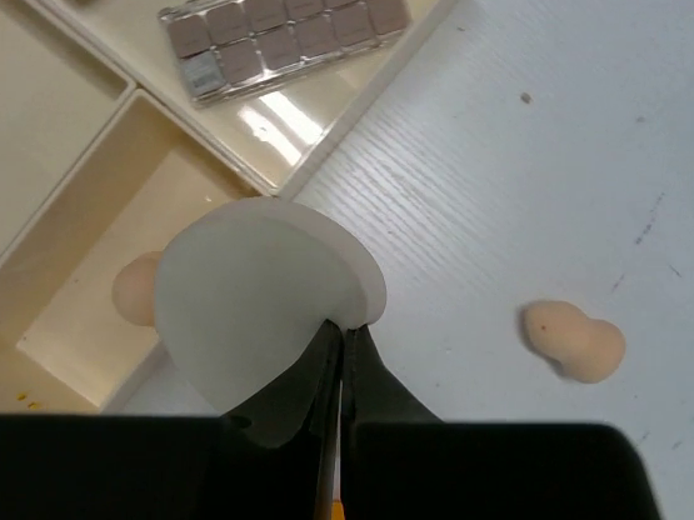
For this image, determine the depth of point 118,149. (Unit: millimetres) about 229 millimetres
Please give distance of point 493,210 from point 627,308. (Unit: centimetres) about 10.7 centimetres
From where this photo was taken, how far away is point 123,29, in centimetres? about 27.5 centimetres
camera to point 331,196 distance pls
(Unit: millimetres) about 288 millimetres
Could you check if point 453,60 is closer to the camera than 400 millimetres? yes
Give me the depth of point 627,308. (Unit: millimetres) about 298 millimetres
